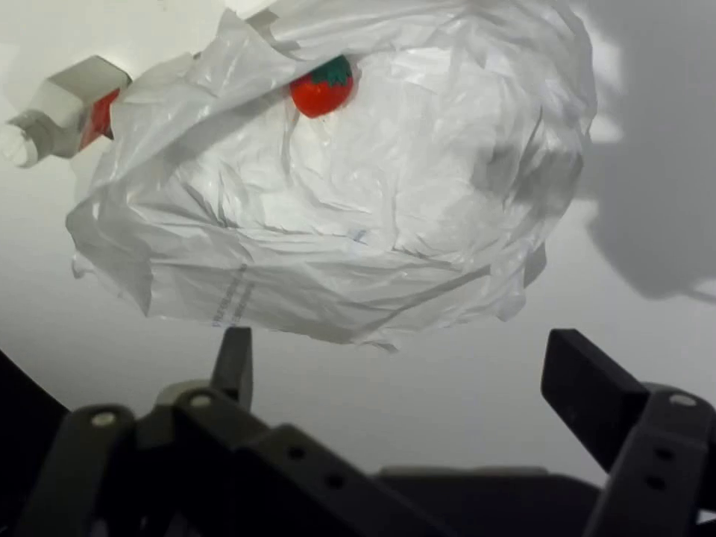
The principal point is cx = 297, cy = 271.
<question>so where's the white bottle relative to the camera? x, y, z please, in millimeters, axes x right, y down, z forward.</question>
<answer>(-164, -102, 378)</answer>
